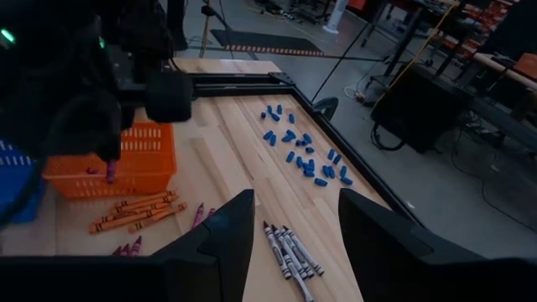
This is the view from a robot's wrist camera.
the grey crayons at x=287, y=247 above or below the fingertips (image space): below
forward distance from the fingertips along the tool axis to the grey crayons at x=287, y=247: 0.229 metres
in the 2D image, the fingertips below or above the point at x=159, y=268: above
